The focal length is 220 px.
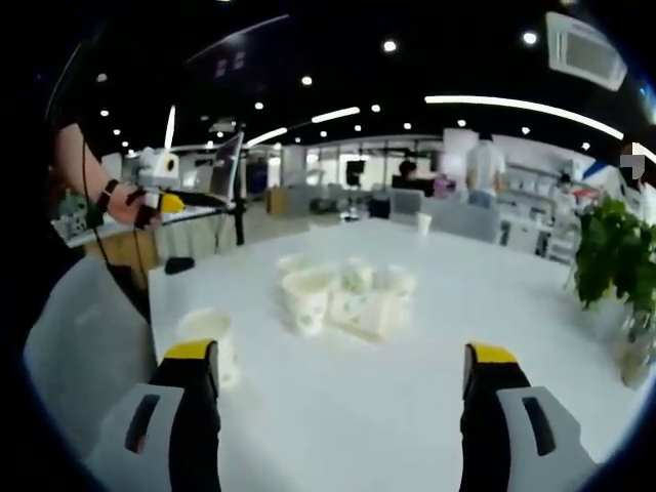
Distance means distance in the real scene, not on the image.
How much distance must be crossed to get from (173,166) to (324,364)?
420 mm

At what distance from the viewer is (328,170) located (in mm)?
5778

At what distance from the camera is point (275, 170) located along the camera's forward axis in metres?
5.628

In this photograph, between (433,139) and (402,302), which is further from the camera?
(433,139)

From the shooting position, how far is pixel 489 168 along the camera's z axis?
1754mm

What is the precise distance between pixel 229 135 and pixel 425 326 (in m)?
6.543

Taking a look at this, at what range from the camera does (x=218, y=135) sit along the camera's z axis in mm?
4768

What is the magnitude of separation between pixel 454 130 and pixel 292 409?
556.7 centimetres

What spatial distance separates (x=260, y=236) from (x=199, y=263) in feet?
11.057

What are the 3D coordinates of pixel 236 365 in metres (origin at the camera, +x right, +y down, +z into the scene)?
(-0.124, 0.141, 0.216)

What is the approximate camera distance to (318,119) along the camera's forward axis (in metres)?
4.393

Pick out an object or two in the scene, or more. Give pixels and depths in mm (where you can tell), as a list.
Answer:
- plant [615, 250]
- white table [411, 388]: 214 mm
- single cup [224, 354]: 192 mm

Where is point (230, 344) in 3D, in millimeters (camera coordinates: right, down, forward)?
(-119, 105, 201)

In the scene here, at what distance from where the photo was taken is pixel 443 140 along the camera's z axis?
4.425m

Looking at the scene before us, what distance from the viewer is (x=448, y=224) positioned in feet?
3.502

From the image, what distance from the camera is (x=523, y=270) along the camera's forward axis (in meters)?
0.560

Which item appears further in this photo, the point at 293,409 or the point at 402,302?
the point at 402,302

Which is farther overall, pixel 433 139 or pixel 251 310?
pixel 433 139
